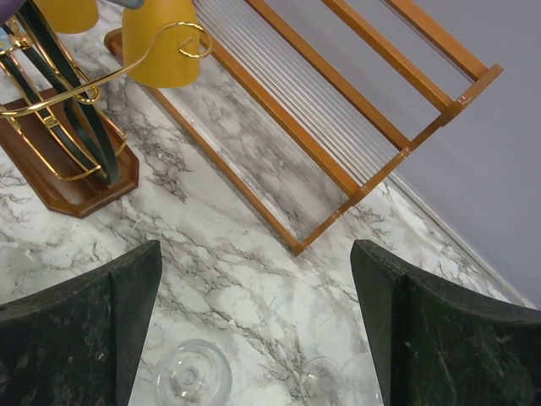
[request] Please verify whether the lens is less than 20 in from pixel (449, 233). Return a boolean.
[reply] false
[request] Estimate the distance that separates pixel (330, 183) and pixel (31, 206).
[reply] 18.1 in
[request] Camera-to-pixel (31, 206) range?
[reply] 17.5 in
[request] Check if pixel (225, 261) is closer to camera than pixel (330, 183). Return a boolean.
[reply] true
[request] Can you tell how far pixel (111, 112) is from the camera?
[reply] 21.2 in
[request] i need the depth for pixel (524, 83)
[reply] 17.4 in
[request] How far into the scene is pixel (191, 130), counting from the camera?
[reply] 21.1 in
